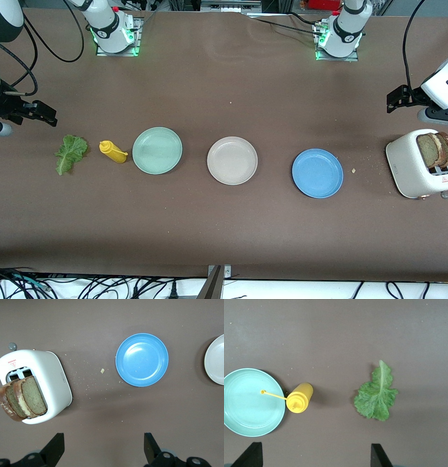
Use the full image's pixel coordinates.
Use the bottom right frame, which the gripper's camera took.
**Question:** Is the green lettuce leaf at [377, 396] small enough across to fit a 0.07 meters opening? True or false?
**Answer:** False

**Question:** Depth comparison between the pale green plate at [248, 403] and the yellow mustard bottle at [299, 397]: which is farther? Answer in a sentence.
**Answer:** Given the pale green plate at [248, 403] and the yellow mustard bottle at [299, 397], the farther one from the lens is the pale green plate.

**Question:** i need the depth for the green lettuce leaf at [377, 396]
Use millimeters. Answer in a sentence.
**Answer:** The depth of the green lettuce leaf at [377, 396] is 516 millimeters.

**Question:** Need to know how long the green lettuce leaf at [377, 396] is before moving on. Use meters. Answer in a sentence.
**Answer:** The physical length of the green lettuce leaf at [377, 396] comes to roughly 0.158 meters.

